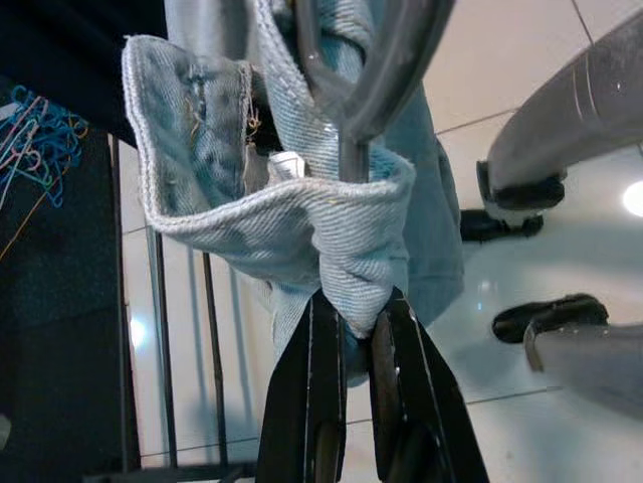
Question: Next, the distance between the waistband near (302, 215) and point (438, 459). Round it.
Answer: Approximately 0.05 meters

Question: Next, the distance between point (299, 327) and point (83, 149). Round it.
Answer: Approximately 1.18 meters

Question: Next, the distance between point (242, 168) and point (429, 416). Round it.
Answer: Approximately 0.08 meters

